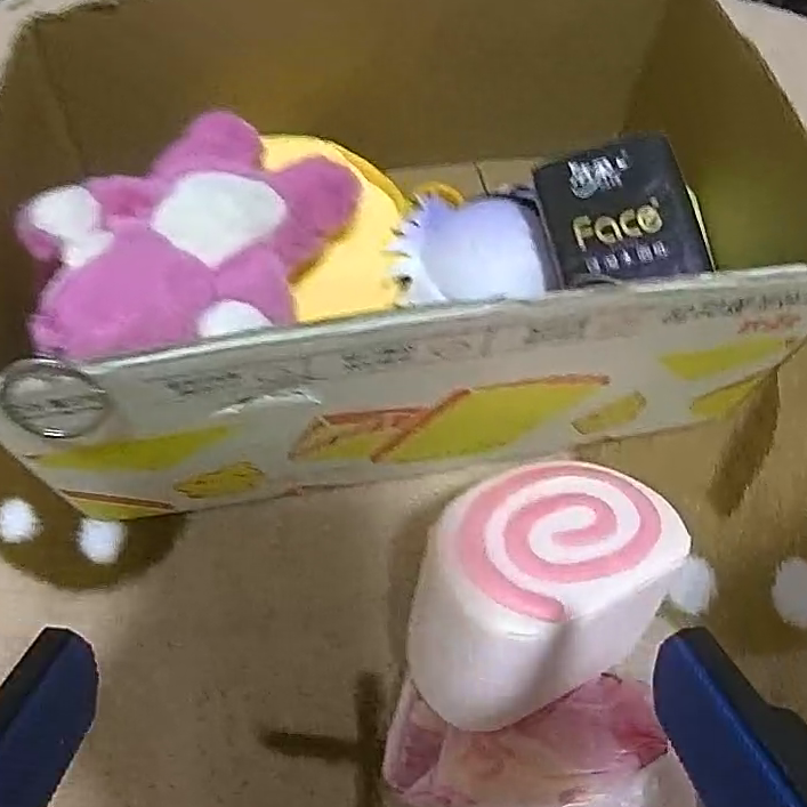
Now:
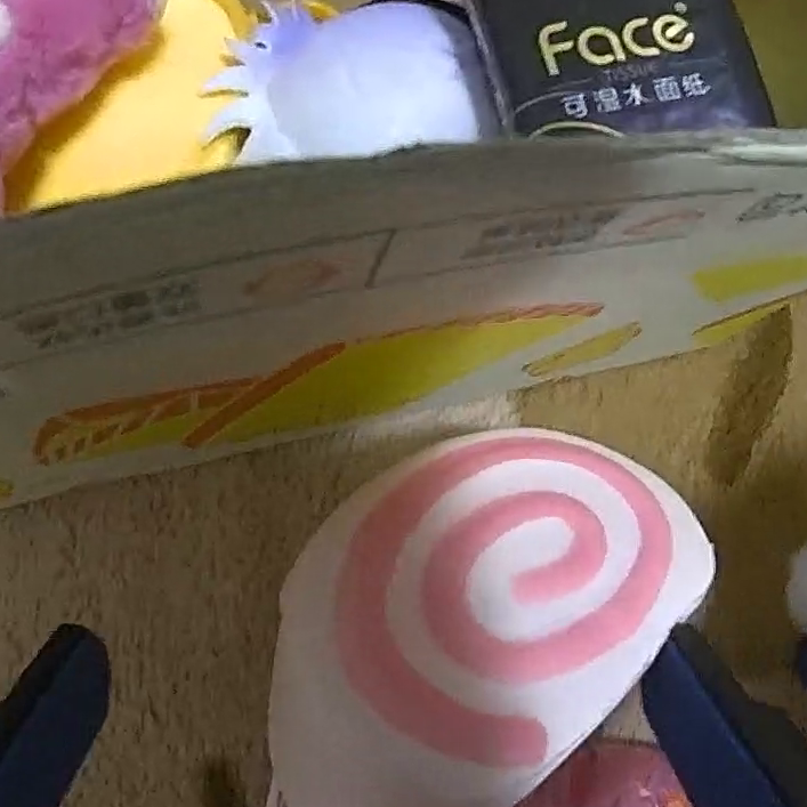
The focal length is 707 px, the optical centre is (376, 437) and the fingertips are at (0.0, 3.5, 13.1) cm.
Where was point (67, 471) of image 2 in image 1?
[298, 471]
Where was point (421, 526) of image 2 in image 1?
[505, 504]
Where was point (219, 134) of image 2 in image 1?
[393, 278]
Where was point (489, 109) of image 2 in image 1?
[549, 267]
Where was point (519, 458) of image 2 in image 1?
[566, 475]
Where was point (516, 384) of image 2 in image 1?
[572, 440]
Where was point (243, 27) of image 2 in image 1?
[403, 210]
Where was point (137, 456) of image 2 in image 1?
[341, 465]
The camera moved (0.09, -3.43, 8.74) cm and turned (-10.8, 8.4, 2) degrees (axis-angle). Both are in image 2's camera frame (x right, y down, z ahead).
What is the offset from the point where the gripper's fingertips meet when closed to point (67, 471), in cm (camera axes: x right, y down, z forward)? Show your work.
Same point in image 1: (298, 471)
Lens distortion: significant, but it mostly cancels in the depth
Without the rotation = (298, 471) rotated by (10.8, -8.4, -2) degrees = (188, 341)
Shift in y = 341 − 471 = -130 px
Pixels from centre = 341 − 437 = -96 px
Depth = (focal length × move down − pixels from centre × move ahead) / shift = (707 × (-3.43) − (-96) × 8.74) / (-130) = (-2425.01 − (-839.04)) / (-130) = -1585.97 / (-130) = 12.2 cm
Right of the camera ≈ -5.7 cm
Down from the camera ≈ 0.6 cm
Offset = (right, down, depth) − fingertips = (-5.7, 0.6, 12.2) − (0.0, 3.5, 13.1) = (-5.7, -2.9, -0.9) cm
Between the fingers? no
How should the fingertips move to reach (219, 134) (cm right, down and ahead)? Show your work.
Same point in image 1: (393, 278)
Lens distortion: too large to triangulate
Estimated depth ≈ 12.8 cm
Right of the camera ≈ -3.1 cm
Down from the camera ≈ -6.0 cm
Offset = (right, down, depth) − fingertips = (-3.1, -6.0, 12.8) − (0.0, 3.5, 13.1) = (-3.1, -9.5, -0.3) cm
Between the fingers? no
